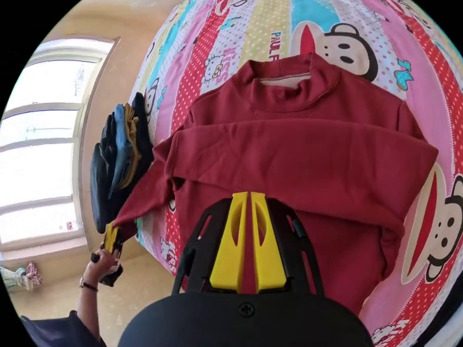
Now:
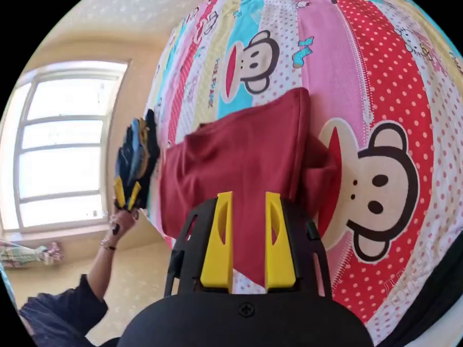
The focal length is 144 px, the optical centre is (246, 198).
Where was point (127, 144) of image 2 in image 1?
[107, 139]
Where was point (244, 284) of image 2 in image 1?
hidden
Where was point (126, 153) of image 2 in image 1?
[106, 152]
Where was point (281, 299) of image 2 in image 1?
on the gripper
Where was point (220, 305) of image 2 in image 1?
on the gripper
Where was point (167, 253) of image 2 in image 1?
[155, 268]
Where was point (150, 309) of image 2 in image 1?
on the gripper
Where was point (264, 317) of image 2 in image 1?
on the gripper
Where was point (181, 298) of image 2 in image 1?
on the gripper
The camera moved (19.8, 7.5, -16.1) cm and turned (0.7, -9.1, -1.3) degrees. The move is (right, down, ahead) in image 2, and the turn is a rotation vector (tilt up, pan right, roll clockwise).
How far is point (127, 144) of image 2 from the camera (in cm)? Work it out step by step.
Match in image 1: (107, 139)
Lens distortion: too large to triangulate
Estimated depth ≈ 54.3 cm
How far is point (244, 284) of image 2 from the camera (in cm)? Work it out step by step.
Match in image 1: hidden, so can't triangulate
Estimated depth ≈ 29.8 cm
